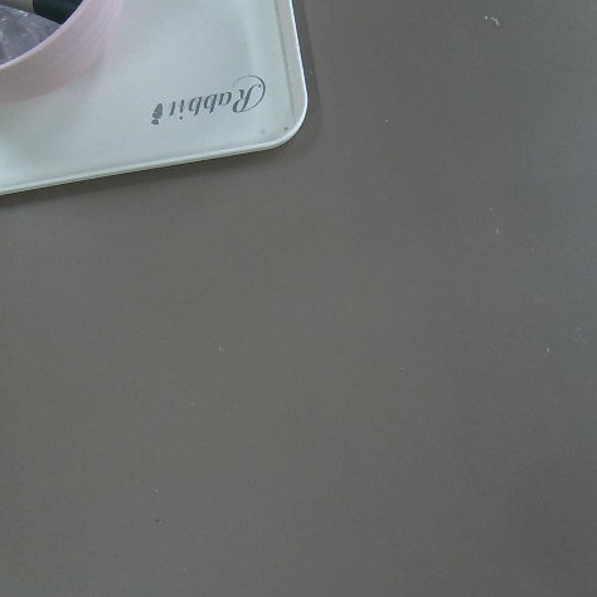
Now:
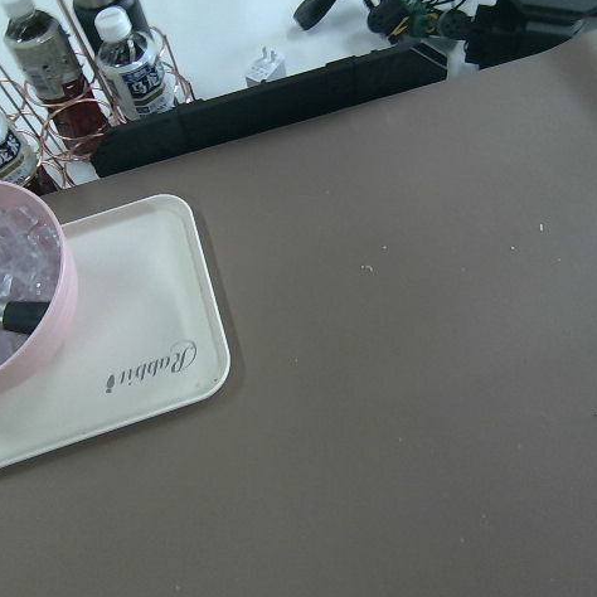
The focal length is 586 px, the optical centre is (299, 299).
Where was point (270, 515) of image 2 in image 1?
[331, 291]
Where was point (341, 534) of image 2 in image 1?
[410, 323]
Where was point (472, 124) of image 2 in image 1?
out of view
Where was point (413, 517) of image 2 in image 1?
[495, 317]
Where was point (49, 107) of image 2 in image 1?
out of view
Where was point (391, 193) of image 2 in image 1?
out of view
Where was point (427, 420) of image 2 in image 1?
[532, 214]
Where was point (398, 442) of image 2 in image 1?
[493, 234]
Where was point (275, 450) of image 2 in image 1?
[346, 220]
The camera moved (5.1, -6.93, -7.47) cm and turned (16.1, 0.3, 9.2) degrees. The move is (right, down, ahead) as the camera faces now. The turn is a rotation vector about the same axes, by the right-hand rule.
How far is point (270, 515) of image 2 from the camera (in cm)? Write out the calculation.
Same point in image 1: (331, 291)
Lens distortion: small
With the camera's turn undone = (331, 291) rotated by (-16.1, -0.3, -9.2) degrees = (341, 454)
Shift in x = 341 − 270 = 71 px
Pixels from centre = 341 − 299 = 42 px
Depth = (focal length × move right − pixels from centre × move ahead) ÷ shift = (586 × 5.1 − 42 × (-7.47)) ÷ 71 = (2988.6 − (-313.74)) ÷ 71 = 3302.34 ÷ 71 = 46.5 cm
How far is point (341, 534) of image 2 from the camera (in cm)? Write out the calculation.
Same point in image 1: (410, 323)
Lens distortion: small
With the camera's turn undone = (410, 323) rotated by (-16.1, -0.3, -9.2) degrees = (428, 474)
Shift in x = 428 − 341 = 87 px
Pixels from centre = 428 − 299 = 129 px
Depth = (focal length × move right − pixels from centre × move ahead) ÷ shift = (586 × 5.1 − 129 × (-7.47)) ÷ 87 = (2988.6 − (-963.63)) ÷ 87 = 3952.23 ÷ 87 = 45.4 cm
